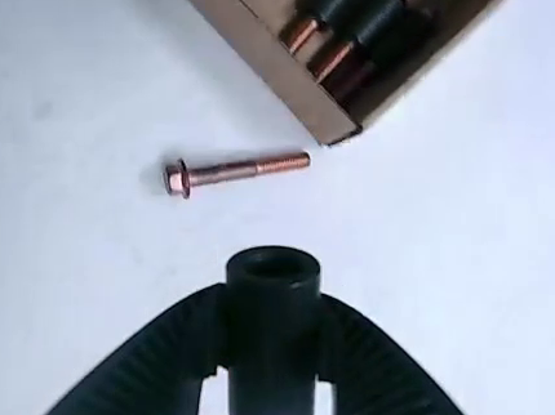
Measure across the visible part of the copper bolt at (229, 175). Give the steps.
Physical size ≈ 6.0 cm
Edge pixels: (164, 179), (283, 172)
Size in pixels = √((283 − 164)² + (179 − 172)²) = 119 px
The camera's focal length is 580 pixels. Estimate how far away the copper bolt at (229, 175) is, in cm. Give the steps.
Distance = focal length × physical size ÷ size in pixels = 580 × 6.0 ÷ 119 = 29.2 cm
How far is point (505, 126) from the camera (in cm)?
33.5
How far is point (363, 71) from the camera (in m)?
0.302
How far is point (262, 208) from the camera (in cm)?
29.7
